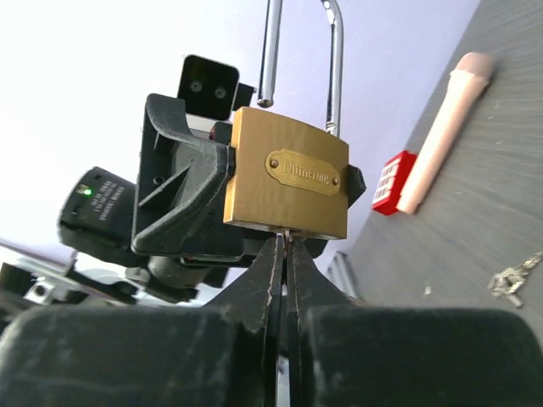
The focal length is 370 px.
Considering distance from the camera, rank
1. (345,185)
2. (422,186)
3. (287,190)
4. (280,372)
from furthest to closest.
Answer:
(422,186) → (345,185) → (287,190) → (280,372)

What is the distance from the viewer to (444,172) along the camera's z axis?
49.5 centimetres

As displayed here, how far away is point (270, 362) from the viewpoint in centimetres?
6.2

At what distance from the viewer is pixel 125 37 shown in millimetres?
726

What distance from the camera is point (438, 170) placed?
1.669 feet

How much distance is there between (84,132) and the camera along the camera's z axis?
2.542 ft

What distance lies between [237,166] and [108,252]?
0.195m

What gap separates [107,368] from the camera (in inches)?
1.25

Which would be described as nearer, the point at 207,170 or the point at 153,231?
the point at 207,170

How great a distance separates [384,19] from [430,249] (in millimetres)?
493

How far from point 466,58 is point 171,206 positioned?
18.16 inches

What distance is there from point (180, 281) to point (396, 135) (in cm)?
61.2

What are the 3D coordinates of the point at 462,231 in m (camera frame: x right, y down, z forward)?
(0.215, 0.031, 0.399)

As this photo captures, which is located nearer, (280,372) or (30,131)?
(280,372)

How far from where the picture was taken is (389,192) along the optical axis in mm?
575

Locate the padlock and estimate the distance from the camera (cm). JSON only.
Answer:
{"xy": [288, 181], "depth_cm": 13.9}

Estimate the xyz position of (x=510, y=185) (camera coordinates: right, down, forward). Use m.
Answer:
(0.241, -0.018, 0.354)

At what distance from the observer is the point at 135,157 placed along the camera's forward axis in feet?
2.578
